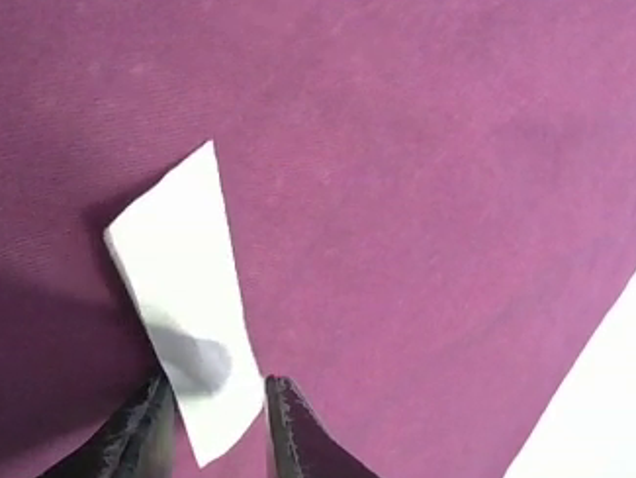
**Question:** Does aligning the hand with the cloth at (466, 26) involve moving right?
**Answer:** yep

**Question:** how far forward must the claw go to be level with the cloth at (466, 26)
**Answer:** 2.4 inches more.

